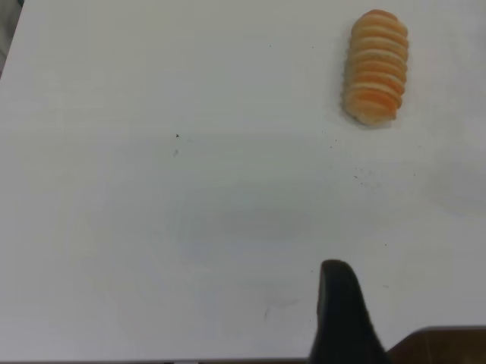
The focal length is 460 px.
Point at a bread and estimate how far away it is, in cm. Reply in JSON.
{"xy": [375, 77], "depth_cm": 49.4}
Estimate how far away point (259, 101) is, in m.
0.530
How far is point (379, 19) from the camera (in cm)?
52.4
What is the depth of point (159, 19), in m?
0.587
